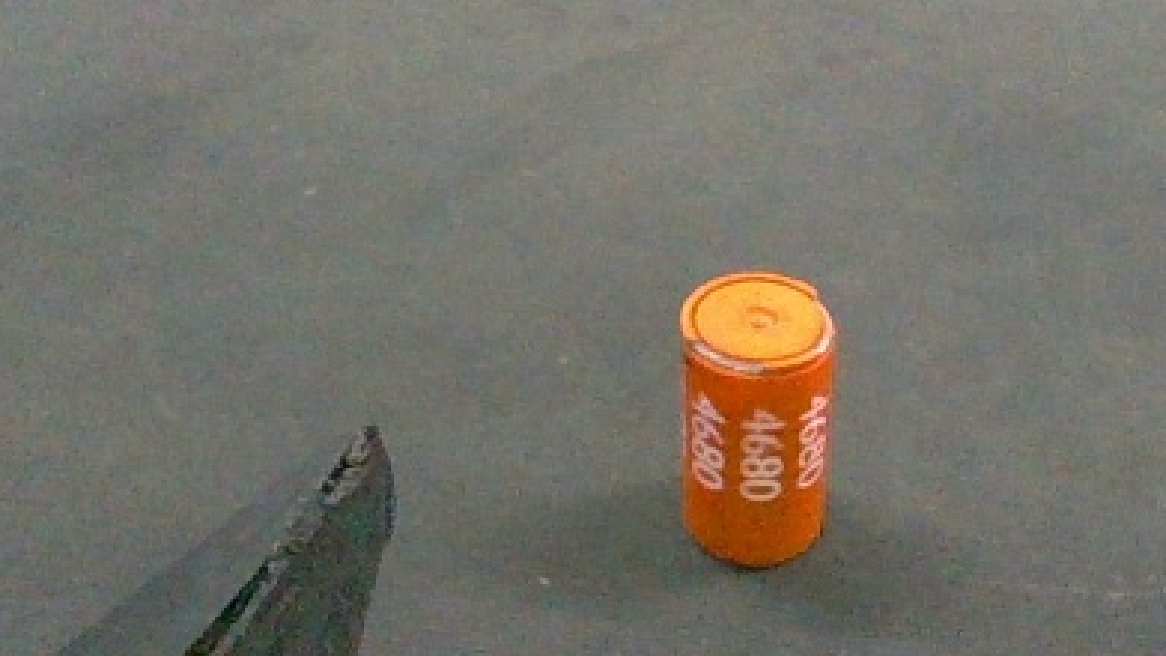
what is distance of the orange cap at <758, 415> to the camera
Around 0.336 m.
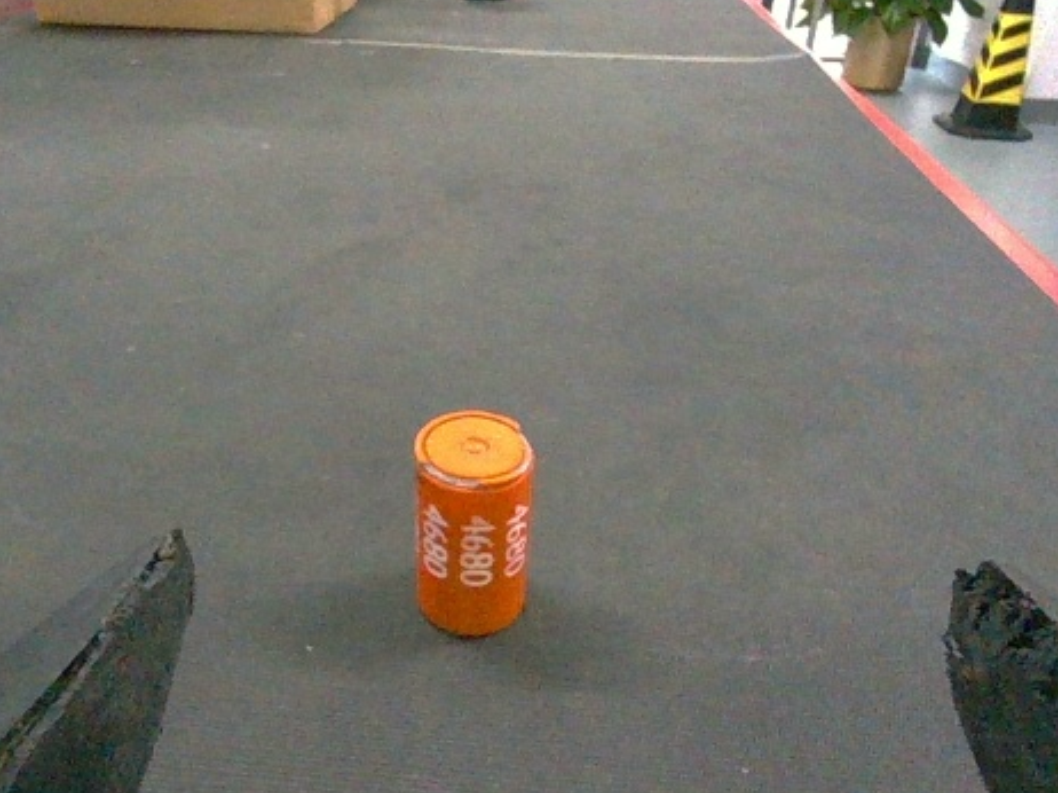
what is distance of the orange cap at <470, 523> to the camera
Around 0.336 m.
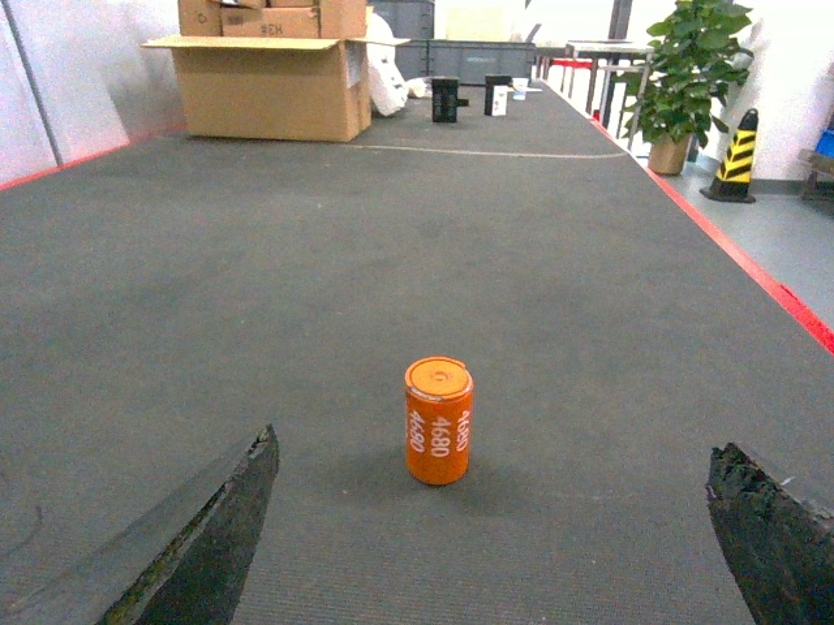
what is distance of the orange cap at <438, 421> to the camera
Around 0.336 m.
